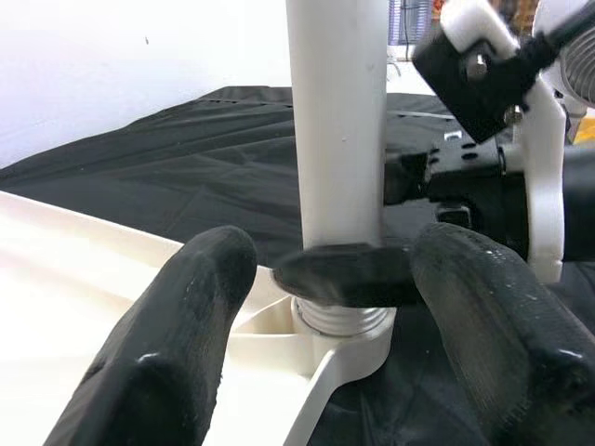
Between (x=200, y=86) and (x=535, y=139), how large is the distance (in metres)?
0.741

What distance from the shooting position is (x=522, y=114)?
4.75 inches

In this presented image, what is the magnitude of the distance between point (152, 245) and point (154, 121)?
0.429m

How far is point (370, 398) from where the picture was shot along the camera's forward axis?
0.609 feet

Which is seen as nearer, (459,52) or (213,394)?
(213,394)

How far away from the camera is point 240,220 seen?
32.6 centimetres

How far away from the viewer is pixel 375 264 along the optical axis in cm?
14.8

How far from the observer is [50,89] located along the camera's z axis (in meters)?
0.512

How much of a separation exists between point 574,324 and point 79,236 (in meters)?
0.305

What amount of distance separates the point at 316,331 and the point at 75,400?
130 millimetres

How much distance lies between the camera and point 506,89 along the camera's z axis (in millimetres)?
116

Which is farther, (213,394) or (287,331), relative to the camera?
(287,331)

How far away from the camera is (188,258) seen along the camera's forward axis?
0.247 ft

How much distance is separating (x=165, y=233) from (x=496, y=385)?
0.935 ft

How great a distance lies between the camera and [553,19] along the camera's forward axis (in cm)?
10.6

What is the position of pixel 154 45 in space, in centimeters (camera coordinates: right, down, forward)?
(-25.2, -30.1, 65.3)

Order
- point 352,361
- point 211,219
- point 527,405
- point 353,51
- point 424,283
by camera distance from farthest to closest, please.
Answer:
1. point 211,219
2. point 352,361
3. point 353,51
4. point 424,283
5. point 527,405

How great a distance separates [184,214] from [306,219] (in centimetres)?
20.0

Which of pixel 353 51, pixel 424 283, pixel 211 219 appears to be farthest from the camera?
pixel 211 219

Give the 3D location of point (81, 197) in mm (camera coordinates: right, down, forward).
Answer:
(-221, -24, 382)

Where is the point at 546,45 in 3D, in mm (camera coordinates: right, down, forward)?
(69, -49, 107)

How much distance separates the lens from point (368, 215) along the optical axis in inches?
6.39

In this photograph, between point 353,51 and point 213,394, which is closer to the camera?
point 213,394
